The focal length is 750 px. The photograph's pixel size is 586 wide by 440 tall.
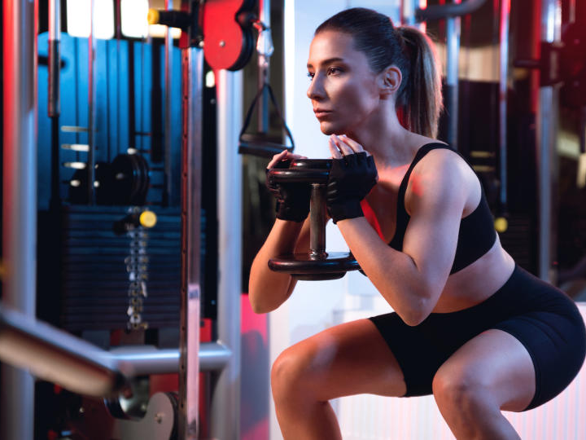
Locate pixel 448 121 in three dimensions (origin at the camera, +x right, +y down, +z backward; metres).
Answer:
(0.66, -0.42, -3.18)

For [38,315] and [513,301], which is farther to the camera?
[38,315]

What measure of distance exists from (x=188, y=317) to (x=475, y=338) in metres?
0.86

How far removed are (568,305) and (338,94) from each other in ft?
2.55

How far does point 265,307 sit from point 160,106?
1321mm

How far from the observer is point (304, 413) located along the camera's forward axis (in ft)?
5.95

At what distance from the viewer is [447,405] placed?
5.05 ft

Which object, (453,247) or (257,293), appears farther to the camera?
(257,293)

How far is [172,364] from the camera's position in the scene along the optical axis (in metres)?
2.76

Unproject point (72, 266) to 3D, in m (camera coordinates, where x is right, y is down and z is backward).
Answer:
(-0.76, 0.16, -2.59)

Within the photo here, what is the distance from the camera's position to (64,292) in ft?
8.50

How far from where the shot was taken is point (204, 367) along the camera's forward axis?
283 centimetres

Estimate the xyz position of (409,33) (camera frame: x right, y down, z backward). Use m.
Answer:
(0.29, -0.47, -1.87)

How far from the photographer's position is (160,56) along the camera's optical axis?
9.82ft

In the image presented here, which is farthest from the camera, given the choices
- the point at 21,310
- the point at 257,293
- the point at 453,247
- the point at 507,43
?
the point at 507,43

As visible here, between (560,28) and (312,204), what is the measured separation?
2168 mm

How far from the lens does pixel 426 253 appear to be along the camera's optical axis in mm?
1526

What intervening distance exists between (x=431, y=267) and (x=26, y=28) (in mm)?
1718

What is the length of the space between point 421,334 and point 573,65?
5.52ft

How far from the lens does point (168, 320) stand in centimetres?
278

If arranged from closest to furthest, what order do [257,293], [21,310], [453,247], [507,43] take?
1. [453,247]
2. [257,293]
3. [21,310]
4. [507,43]

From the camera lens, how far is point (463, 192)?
162cm
